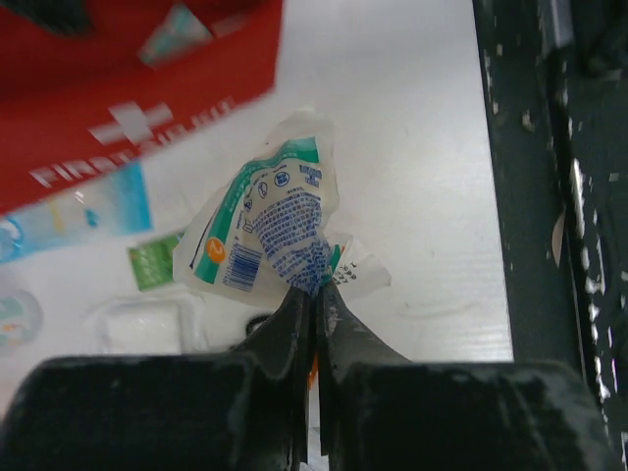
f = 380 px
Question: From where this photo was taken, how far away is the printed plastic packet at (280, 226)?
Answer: Around 127 millimeters

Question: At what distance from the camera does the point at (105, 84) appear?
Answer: Around 156 millimeters

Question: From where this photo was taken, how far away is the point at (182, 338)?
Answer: Around 292 millimeters

